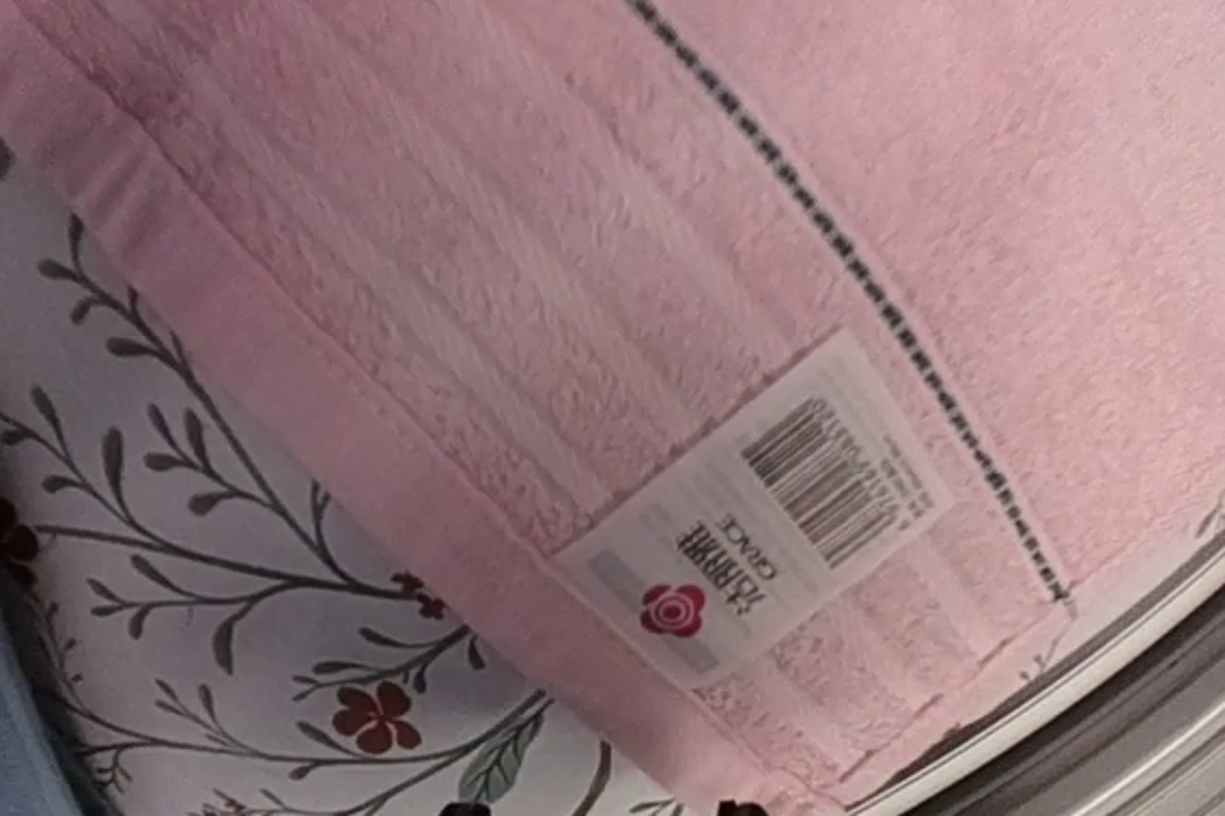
Relative to where the pink towel at (771,324) is in the frame, is the white barcode label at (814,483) up or down? down
Tell me which way the white barcode label should move sideways to be centred in the frame. left
